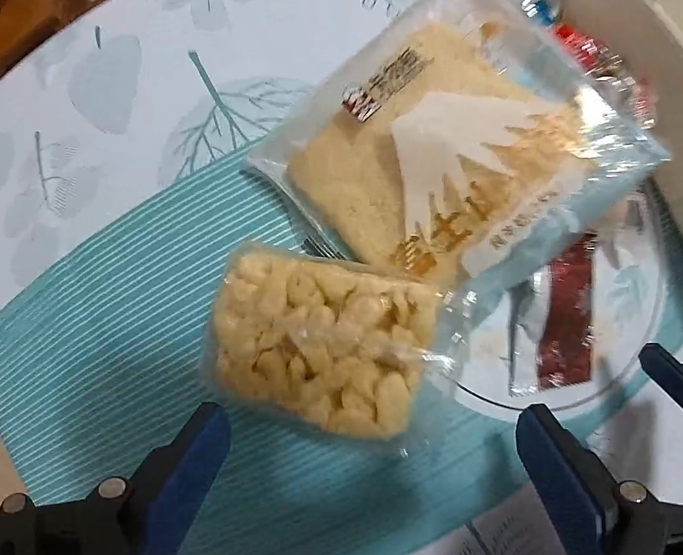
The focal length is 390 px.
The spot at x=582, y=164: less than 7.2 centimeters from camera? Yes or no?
No.
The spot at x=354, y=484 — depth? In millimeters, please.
172 millimeters.
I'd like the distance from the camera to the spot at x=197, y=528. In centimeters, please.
16.5 centimeters.
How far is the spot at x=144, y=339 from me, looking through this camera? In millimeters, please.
178 millimeters.
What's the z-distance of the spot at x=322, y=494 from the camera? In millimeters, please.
170 millimeters.
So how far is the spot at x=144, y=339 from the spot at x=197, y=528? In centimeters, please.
10.3 centimeters.
